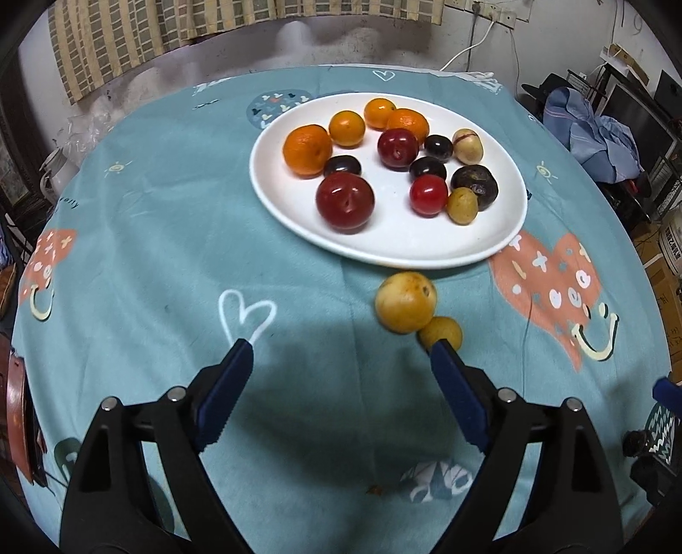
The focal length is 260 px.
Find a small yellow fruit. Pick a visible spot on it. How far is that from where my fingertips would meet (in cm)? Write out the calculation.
Where the fingertips would meet: pixel (340, 339), depth ≈ 13.1 cm
Small yellow fruit: pixel (406, 298), depth ≈ 14.2 cm
Forward = object depth − fingertip depth = 14.2 − 13.1 = 1.1 cm
Right of the fingertips ≈ 3.6 cm
Down from the fingertips ≈ -1.9 cm
Total distance = √(forward² + right² + down²) = √(1.1² + 3.6² + (-1.9)²) = 4.2 cm
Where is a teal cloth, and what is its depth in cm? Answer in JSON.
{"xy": [342, 410], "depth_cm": 13.7}
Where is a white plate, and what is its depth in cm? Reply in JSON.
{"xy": [396, 237], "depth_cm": 19.3}
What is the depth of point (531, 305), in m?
0.166
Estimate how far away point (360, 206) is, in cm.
17.0
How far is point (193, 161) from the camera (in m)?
0.248
